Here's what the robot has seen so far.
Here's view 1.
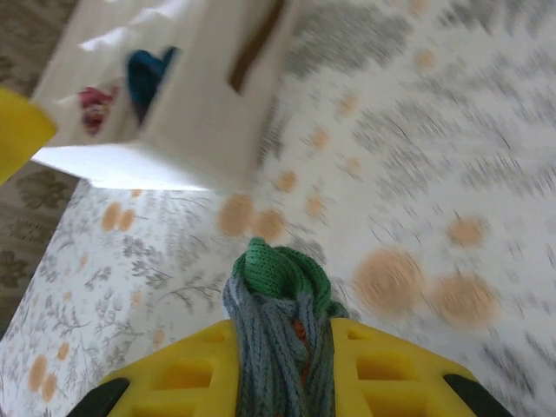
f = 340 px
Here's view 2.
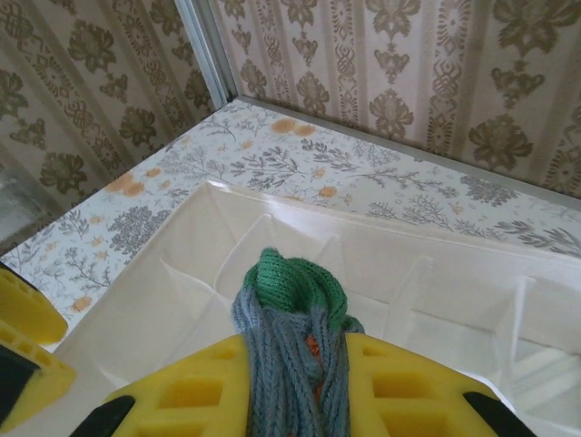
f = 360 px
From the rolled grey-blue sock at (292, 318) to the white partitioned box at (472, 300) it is 21 cm.
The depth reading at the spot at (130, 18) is 54 cm.
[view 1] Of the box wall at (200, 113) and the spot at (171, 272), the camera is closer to the box wall at (200, 113).
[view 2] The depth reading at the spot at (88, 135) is 56 cm.
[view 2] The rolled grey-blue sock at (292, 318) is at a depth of 9 cm.
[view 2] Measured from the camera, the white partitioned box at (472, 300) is 25 cm away.
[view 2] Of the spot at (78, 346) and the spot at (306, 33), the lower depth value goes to the spot at (78, 346).
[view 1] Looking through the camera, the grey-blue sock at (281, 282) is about 9 cm away.
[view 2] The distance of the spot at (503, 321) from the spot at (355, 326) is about 21 cm.
